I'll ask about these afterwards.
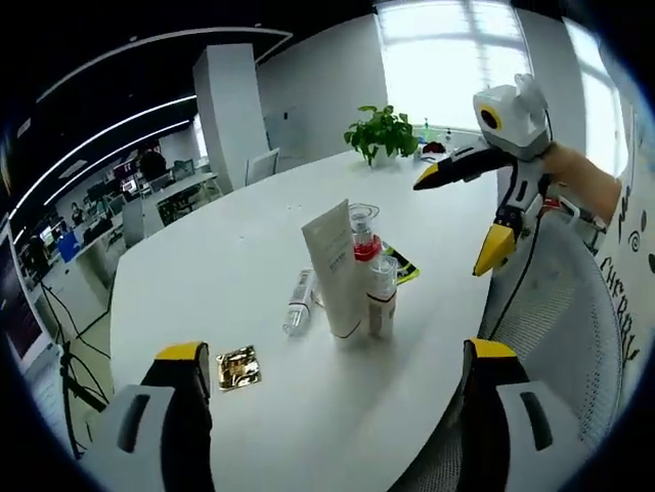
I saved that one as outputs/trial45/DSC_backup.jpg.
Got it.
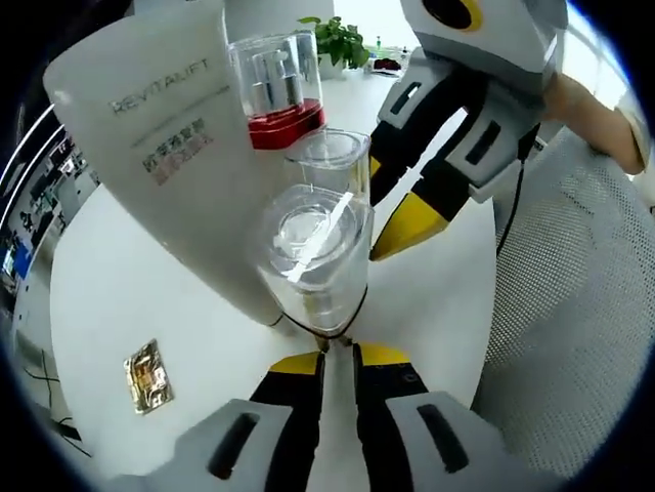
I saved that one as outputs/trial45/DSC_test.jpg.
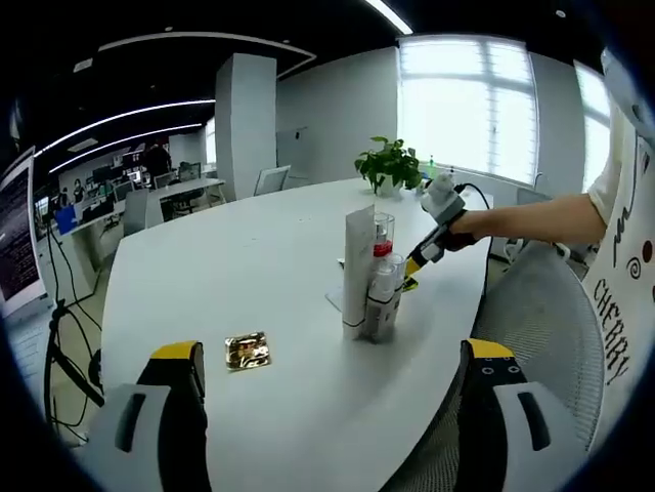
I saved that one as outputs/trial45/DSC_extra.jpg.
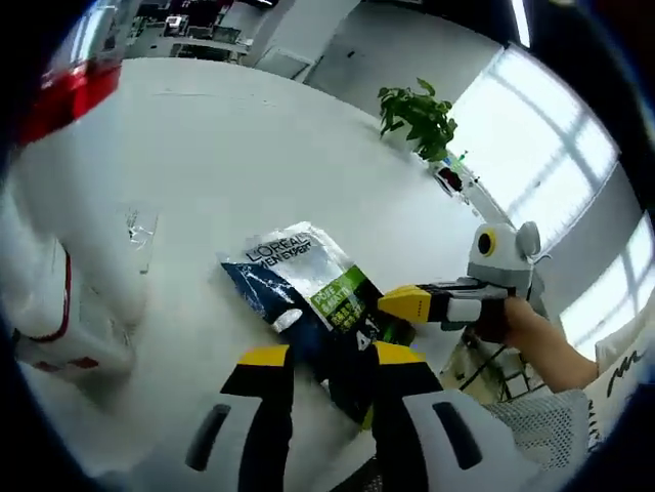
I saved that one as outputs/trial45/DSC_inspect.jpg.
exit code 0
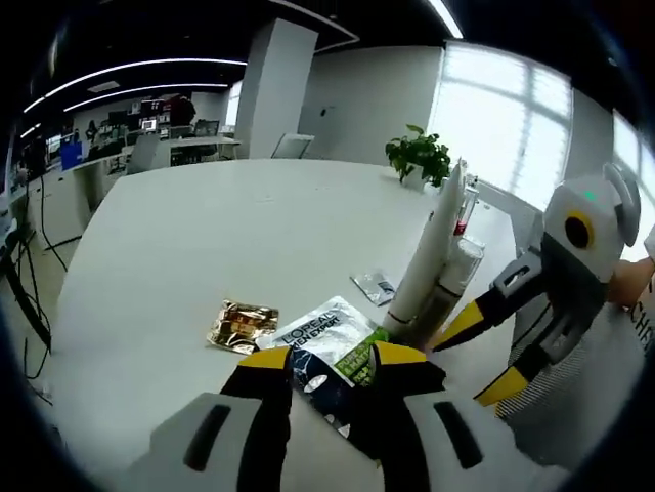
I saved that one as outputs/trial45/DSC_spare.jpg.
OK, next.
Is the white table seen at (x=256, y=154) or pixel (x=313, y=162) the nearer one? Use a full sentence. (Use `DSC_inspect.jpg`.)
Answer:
The white table seen at (x=256, y=154) and pixel (x=313, y=162) differ in depth, and the closer of them is the white table seen at (x=256, y=154).
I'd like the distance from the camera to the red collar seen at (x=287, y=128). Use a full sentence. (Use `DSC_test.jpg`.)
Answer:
The red collar seen at (x=287, y=128) has a depth from the camera of 8 cm.
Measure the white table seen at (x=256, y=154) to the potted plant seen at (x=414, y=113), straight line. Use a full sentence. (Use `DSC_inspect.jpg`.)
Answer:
The 3D distance between the white table seen at (x=256, y=154) and the potted plant seen at (x=414, y=113) comes to 67 cm.
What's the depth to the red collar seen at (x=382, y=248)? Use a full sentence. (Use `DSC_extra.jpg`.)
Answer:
Along the camera's viewing axis, the red collar seen at (x=382, y=248) is 27 cm out.
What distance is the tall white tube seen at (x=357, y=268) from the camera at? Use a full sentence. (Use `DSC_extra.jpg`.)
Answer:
The photo places the tall white tube seen at (x=357, y=268) at a depth of 24 cm.
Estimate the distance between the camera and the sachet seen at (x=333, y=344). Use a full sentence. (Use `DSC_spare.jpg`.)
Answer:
The sachet seen at (x=333, y=344) has a depth from the camera of 20 cm.
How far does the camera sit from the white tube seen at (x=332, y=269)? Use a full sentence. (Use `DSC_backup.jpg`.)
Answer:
The estimated depth of the white tube seen at (x=332, y=269) from the camera is 19 cm.
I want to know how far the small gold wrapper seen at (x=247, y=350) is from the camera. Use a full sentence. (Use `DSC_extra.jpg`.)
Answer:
The small gold wrapper seen at (x=247, y=350) appears at a camera distance of 27 cm.
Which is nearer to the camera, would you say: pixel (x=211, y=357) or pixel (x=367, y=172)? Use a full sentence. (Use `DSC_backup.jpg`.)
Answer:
Of pixel (x=367, y=172) and pixel (x=211, y=357), the one nearer the lens is pixel (x=211, y=357).
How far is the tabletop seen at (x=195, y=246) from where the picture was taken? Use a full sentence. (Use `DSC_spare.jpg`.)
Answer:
The tabletop seen at (x=195, y=246) is at a depth of 29 cm.
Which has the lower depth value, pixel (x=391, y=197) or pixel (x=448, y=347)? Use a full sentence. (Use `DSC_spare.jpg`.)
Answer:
Between pixel (x=391, y=197) and pixel (x=448, y=347), the one that comes first in depth is pixel (x=448, y=347).
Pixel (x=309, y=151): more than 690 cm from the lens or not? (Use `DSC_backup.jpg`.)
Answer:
No.
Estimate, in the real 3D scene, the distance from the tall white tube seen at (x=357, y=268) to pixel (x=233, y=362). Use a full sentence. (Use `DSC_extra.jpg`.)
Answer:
The estimated distance from pixel (x=233, y=362) to the tall white tube seen at (x=357, y=268) is 21 cm.
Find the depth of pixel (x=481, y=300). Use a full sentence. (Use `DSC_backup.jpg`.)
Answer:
The range from the camera to pixel (x=481, y=300) is 28 cm.
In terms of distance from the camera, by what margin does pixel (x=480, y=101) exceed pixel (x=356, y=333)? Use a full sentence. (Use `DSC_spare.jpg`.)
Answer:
The front-to-back separation from pixel (x=356, y=333) back to pixel (x=480, y=101) is 140 cm.
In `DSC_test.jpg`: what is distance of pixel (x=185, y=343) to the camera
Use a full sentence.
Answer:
Pixel (x=185, y=343) has a depth from the camera of 14 cm.
